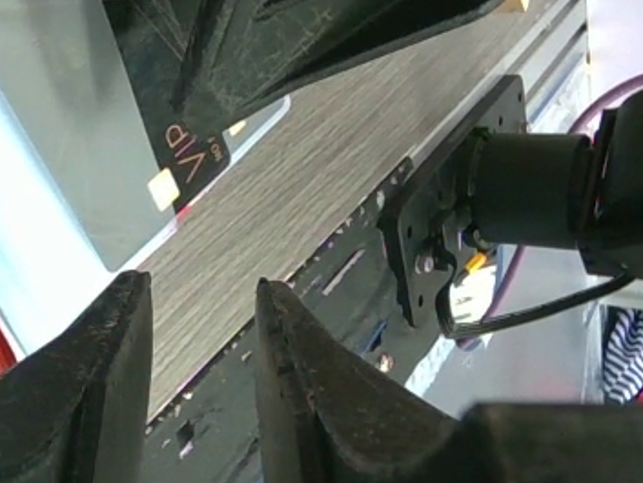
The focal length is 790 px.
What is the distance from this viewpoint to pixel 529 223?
1.405 feet

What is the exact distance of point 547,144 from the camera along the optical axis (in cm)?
42.9

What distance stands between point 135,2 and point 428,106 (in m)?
0.241

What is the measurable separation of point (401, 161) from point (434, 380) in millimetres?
130

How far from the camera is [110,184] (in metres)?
0.212

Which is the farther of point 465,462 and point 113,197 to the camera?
point 113,197

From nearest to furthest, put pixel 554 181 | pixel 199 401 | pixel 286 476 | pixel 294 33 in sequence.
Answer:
pixel 286 476, pixel 294 33, pixel 199 401, pixel 554 181

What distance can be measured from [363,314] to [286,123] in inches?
4.27

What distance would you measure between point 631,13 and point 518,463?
72.0 centimetres

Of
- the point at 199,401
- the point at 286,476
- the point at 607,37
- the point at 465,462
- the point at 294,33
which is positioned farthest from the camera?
the point at 607,37

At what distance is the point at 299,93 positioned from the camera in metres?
0.314

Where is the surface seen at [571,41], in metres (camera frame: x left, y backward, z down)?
(-0.200, -0.663, -0.164)

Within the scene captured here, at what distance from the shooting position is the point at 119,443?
97mm

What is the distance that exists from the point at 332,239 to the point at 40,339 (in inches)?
6.72

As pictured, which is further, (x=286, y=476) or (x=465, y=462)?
(x=286, y=476)

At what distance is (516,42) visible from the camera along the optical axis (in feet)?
1.786

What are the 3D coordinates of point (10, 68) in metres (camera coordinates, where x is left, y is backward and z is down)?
(0.075, -0.180, -0.042)

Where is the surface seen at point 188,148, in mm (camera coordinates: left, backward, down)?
(41, -237, -28)

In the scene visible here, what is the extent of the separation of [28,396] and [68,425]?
11 millimetres

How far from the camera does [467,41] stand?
465mm

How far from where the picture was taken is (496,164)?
435 millimetres

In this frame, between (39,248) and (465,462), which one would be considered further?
(39,248)

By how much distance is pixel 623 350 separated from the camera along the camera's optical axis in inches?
32.78
